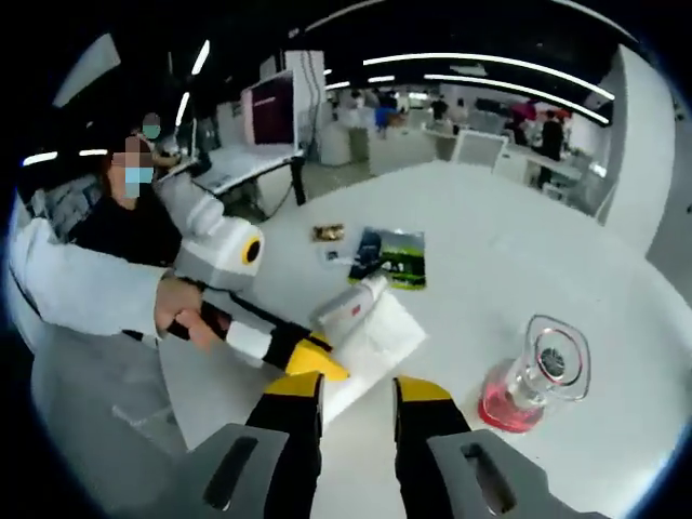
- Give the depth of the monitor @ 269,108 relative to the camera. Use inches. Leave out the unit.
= 19.7
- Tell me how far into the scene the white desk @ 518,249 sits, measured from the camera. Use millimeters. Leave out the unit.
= 390
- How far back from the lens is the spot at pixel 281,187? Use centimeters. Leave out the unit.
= 185.6
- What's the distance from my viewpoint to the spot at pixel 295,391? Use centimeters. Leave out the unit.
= 8.4
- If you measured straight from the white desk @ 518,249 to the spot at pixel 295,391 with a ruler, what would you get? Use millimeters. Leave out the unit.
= 477
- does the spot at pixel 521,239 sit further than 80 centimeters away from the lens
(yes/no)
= No
